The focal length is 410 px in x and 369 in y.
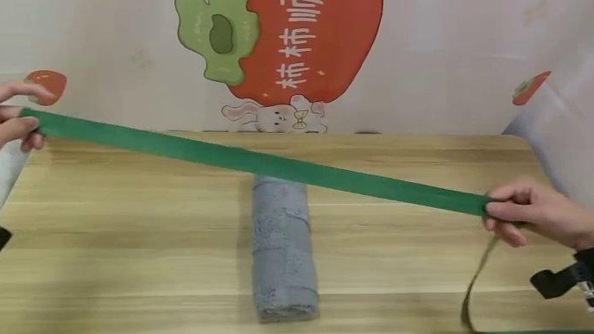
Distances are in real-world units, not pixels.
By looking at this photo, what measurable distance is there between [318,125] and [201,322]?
445mm

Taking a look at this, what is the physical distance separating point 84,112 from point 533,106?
2.775 ft

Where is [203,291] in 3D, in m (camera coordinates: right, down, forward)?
(-0.142, 0.208, 0.635)

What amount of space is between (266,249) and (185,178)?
25.1cm

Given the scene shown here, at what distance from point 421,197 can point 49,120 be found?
1.272ft

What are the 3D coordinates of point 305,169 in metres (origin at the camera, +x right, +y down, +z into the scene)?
(0.009, 0.002, 0.419)

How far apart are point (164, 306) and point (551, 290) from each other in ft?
1.652

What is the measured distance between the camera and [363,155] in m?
0.831

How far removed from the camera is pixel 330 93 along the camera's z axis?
2.456ft

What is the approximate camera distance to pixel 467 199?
0.445m

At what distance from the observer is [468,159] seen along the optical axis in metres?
0.845

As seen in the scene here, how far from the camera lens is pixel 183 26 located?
0.601 m

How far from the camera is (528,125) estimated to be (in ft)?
2.721

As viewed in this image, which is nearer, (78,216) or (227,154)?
(227,154)

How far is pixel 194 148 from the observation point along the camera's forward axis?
40.2cm

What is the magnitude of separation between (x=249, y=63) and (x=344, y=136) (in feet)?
0.890

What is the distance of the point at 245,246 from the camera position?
2.232 ft

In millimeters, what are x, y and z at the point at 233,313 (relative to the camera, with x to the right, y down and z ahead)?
(-94, 237, 619)

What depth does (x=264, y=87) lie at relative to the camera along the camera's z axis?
0.735 m
